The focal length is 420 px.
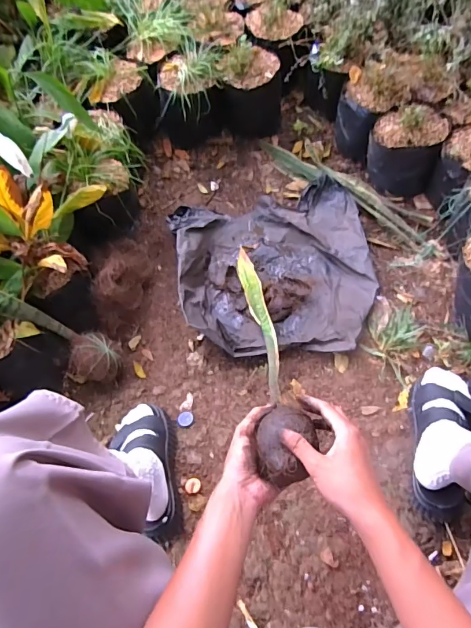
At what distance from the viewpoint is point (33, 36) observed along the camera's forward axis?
1.037 m

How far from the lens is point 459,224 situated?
2.740 ft

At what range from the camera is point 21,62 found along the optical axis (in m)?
1.017

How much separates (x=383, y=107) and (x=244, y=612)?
3.361 ft

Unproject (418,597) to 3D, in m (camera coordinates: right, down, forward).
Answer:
(0.145, 0.225, 0.337)

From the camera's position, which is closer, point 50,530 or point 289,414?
point 50,530

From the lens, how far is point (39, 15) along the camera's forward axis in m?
1.048

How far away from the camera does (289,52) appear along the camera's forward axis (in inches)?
39.17

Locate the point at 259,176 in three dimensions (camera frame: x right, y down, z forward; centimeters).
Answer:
(6.3, -36.2, 112.0)

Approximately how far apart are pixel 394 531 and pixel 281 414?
0.155 m

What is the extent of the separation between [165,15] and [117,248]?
0.626 metres

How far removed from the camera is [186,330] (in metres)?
0.938

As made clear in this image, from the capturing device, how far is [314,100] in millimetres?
1144

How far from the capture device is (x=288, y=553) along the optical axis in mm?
650

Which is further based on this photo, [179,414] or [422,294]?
[422,294]

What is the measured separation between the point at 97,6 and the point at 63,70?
0.197m

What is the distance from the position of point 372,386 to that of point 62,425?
555 millimetres

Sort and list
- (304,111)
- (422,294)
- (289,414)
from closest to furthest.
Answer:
(289,414) → (422,294) → (304,111)

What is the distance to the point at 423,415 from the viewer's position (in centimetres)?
68.5

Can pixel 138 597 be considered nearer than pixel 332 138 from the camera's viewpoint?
Yes

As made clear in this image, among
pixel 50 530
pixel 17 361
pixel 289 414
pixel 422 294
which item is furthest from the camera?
pixel 422 294

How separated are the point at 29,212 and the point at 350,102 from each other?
74.4 cm

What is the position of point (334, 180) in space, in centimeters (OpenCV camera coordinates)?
(23.8, -32.1, 102.3)
